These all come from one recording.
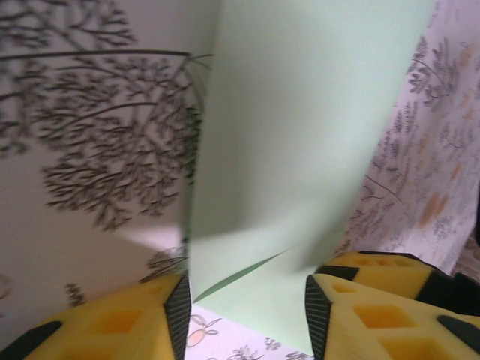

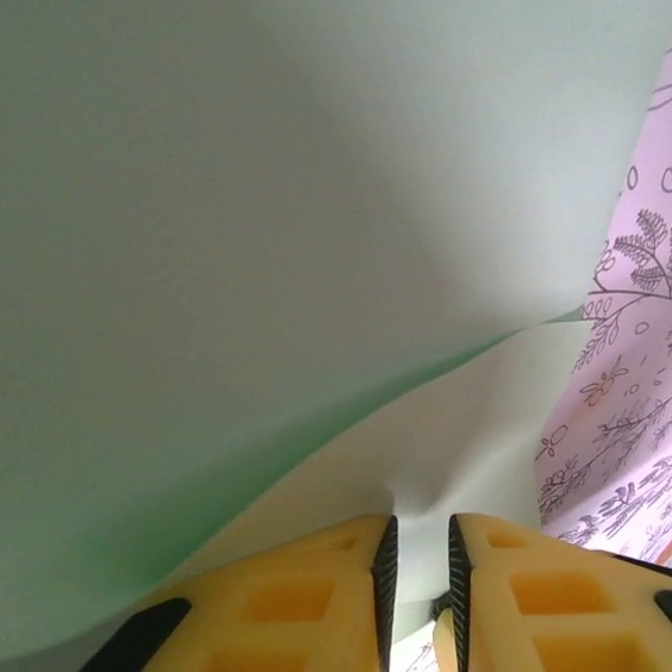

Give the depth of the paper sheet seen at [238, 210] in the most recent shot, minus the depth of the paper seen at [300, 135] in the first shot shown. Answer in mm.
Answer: -61 mm
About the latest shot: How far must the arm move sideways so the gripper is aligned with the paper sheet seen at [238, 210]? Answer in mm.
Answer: left 17 mm
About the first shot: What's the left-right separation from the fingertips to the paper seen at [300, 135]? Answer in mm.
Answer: right 20 mm
